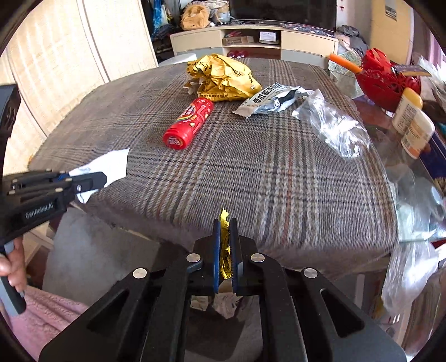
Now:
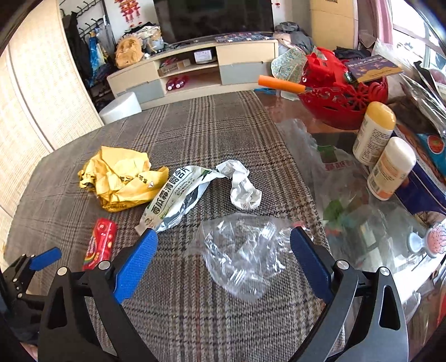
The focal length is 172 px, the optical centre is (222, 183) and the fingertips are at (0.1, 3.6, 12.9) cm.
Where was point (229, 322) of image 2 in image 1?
[317, 181]
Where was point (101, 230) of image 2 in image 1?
[202, 103]
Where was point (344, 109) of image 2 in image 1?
[388, 89]
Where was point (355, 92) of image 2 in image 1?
[397, 79]
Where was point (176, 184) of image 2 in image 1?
[276, 89]
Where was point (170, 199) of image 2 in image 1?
[271, 95]
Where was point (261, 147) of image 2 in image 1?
[329, 95]
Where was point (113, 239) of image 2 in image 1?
[208, 114]
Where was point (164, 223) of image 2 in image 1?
[264, 109]
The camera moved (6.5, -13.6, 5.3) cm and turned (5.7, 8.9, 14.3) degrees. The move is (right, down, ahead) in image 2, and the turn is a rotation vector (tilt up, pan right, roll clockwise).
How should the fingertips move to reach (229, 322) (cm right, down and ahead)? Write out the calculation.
In image 1: (317, 181)
Lens distortion: too large to triangulate
Estimated depth ≈ 12.1 cm
Right of the camera ≈ 0.7 cm
Down from the camera ≈ 12.9 cm
Offset = (right, down, depth) - fingertips = (0.7, 12.9, 12.1) - (0.1, 3.6, 12.9) = (0.6, 9.3, -0.8) cm
If I closed now, would that point be between the fingertips? no
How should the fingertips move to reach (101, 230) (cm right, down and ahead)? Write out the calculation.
In image 1: (202, 103)
Lens distortion: too large to triangulate
Estimated depth ≈ 17.1 cm
Right of the camera ≈ -15.3 cm
Down from the camera ≈ 6.0 cm
Offset = (right, down, depth) - fingertips = (-15.3, 6.0, 17.1) - (0.1, 3.6, 12.9) = (-15.4, 2.4, 4.2) cm
If I closed now, would that point be between the fingertips? no
